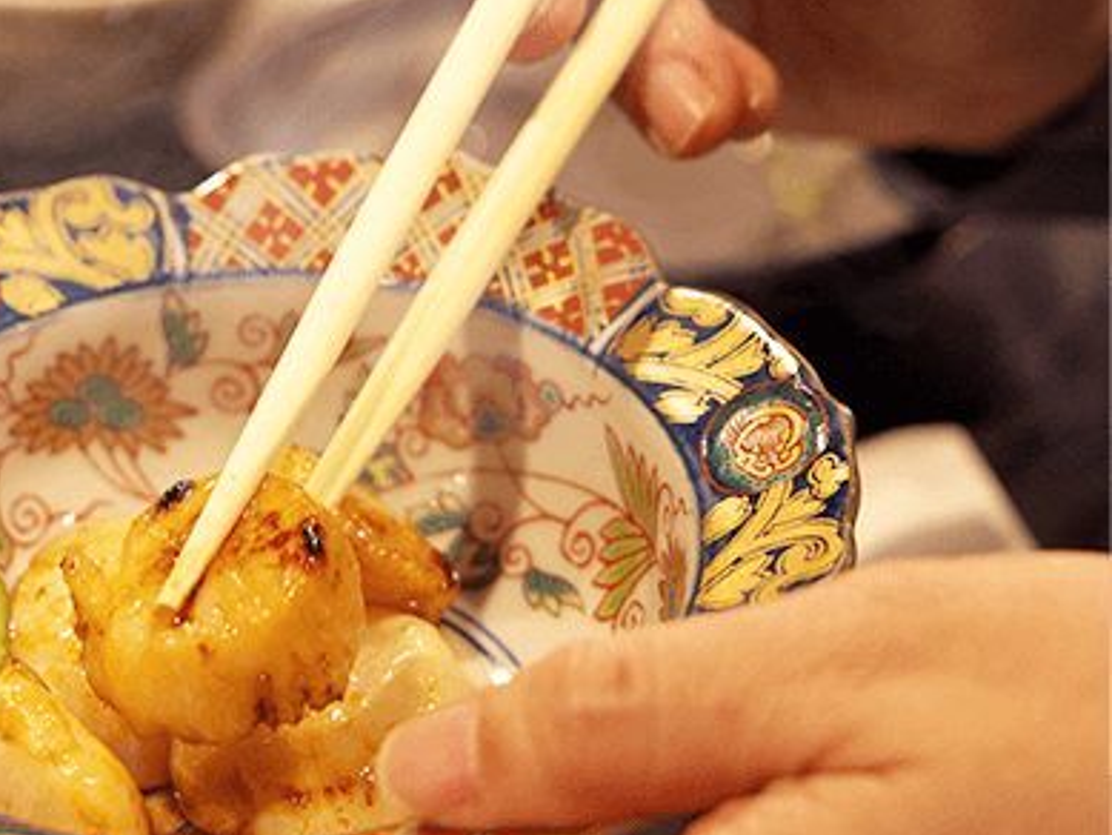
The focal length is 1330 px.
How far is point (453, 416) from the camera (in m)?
0.232
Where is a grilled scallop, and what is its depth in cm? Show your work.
Position in the image: (321, 747)
Edge pixels: (204, 830), (450, 653)
Apparent size = √((450 - 204)² + (830 - 653)²) = 303 px
Actual size ≈ 4.1 cm
Depth = focal length · actual size / apparent size = 1330 · 4.1 / 303 = 18.0 cm
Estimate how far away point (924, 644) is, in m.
0.141
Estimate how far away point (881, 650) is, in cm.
14.1
